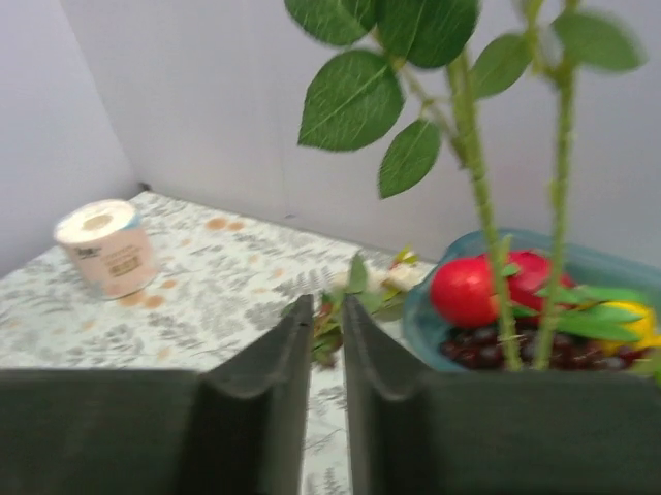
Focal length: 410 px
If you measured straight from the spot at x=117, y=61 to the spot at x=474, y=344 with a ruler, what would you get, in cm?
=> 74.3
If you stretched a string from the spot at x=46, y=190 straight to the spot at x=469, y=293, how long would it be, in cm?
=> 75.7
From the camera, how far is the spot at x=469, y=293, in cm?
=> 41.4
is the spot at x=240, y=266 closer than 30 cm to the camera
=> no
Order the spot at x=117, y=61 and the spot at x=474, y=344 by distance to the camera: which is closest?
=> spot at x=474, y=344
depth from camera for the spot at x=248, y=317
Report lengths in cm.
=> 55.1
